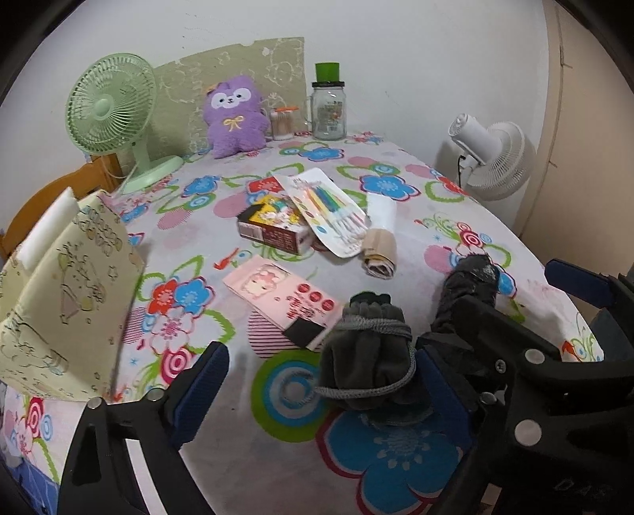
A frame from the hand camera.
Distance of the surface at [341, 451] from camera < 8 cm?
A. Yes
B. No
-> B.
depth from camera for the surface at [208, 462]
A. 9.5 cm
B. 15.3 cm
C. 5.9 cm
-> A.
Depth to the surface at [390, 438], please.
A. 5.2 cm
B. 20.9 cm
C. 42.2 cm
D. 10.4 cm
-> D.
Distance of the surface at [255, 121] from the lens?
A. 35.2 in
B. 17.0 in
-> B.
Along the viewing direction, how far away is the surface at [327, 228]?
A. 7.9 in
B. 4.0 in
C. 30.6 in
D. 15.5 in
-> A.
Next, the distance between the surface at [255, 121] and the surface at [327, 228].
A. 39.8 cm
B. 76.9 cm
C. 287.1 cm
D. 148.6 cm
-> A.
